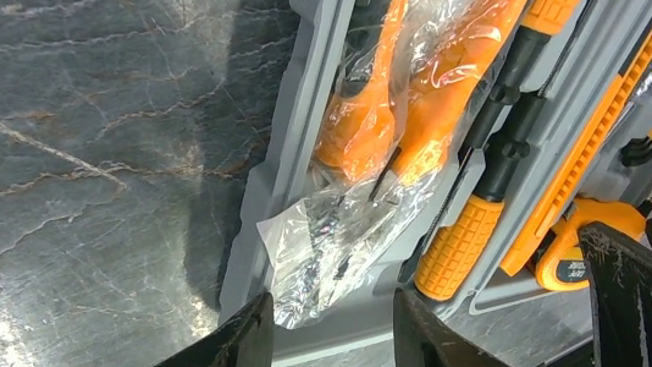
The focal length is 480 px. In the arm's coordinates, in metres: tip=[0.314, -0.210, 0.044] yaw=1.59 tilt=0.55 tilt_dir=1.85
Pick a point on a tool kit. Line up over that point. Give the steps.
Tool kit: pixel (485, 100)
Going straight down, the gripper lands at: (316, 285)
Gap right in the image ≈ 0.070 m
Gap up in the image ≈ 0.044 m
Image right, in the arm's axes = (cos(yaw), sin(yaw)) = (cos(1.59), sin(1.59)) = (-0.019, 1.000)
Image up, in the arm's axes = (-sin(yaw), cos(yaw)) = (-1.000, -0.019)
Move = gap right × image right + gap up × image up = 0.070 × (-0.019, 1.000) + 0.044 × (-1.000, -0.019) = (-0.045, 0.069) m
New position = tip + move = (0.314, -0.210) + (-0.045, 0.069) = (0.269, -0.141) m
Length of the move = √((-0.045)² + 0.069²) = 0.082 m
Lined up already (within 0.02 m)? 0.082 ≥ 0.02, so no
